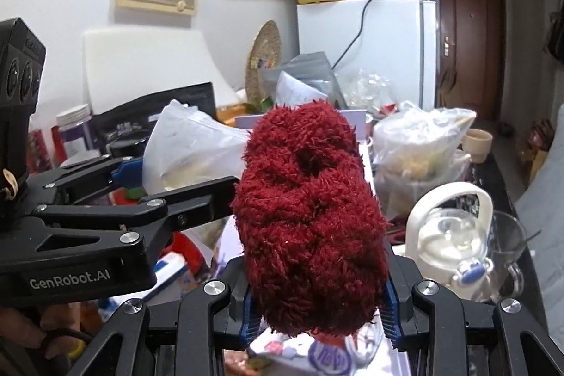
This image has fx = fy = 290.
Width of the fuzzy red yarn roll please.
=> ~4.1 cm
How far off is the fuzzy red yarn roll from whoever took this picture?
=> ~7.8 cm
